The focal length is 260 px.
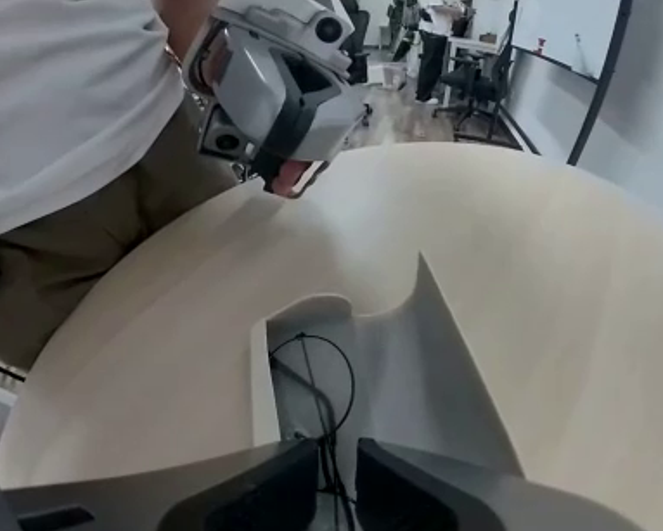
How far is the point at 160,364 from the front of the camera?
15.5cm

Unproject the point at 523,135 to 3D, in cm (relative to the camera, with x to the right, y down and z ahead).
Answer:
(147.4, -108.8, 173.0)

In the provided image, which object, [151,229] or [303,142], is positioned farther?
[151,229]

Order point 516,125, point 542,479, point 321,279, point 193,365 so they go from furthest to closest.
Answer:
1. point 516,125
2. point 321,279
3. point 193,365
4. point 542,479

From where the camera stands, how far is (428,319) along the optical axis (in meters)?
0.158

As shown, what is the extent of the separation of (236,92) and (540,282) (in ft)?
0.754

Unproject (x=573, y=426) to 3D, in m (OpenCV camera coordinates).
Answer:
(0.137, 0.084, 0.095)

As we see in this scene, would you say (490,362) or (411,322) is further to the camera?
(411,322)

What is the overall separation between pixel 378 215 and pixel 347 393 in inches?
6.11

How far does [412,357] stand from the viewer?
5.71 inches

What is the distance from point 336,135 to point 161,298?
0.179 meters

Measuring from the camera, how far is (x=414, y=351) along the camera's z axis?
0.147m

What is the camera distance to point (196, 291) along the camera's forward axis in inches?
7.68

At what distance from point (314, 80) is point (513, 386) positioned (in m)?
0.232

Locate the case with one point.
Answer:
[437, 369]

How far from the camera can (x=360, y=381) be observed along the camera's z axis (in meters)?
0.140

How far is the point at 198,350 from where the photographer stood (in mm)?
159

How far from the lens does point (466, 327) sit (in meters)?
0.148
